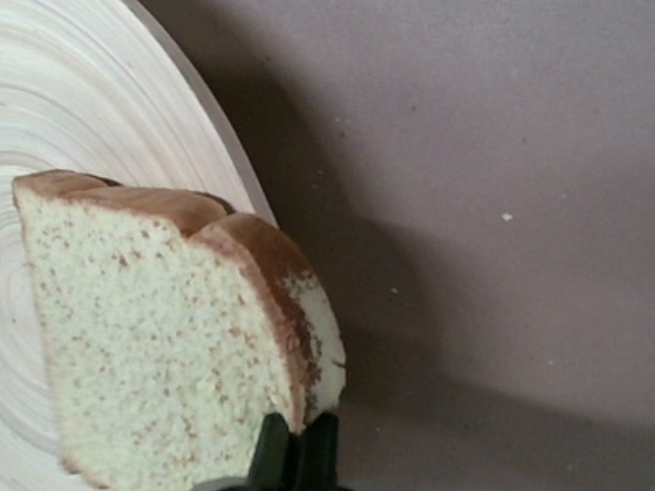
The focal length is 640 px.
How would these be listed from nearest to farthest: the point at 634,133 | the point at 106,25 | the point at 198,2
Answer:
1. the point at 634,133
2. the point at 106,25
3. the point at 198,2

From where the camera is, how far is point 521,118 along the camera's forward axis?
16.4cm

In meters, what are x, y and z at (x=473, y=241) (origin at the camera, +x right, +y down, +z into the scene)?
(0.041, -0.001, 0.178)

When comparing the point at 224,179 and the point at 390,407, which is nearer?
the point at 224,179

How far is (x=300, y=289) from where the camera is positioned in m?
0.16

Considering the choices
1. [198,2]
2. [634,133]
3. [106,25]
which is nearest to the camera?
[634,133]

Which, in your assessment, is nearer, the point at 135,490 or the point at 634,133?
the point at 634,133

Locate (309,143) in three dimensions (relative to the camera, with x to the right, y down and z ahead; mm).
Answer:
(-5, -31, 195)

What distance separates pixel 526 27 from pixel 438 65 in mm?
25

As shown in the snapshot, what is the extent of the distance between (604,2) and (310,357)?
11.0 cm

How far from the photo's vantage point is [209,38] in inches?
7.98

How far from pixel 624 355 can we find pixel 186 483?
0.13 m

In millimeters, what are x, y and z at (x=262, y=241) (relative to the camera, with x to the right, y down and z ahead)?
(-16, -1, 157)

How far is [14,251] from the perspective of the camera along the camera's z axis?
24.9cm

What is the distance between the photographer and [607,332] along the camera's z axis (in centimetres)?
16.6

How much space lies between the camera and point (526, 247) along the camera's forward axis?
17.1cm

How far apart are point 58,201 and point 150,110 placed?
4.2cm

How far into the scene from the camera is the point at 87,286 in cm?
19.7

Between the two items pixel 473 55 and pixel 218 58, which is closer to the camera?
pixel 473 55

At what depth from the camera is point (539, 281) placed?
0.17 meters

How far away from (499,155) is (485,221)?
0.02 meters

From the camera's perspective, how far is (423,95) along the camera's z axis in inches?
6.87
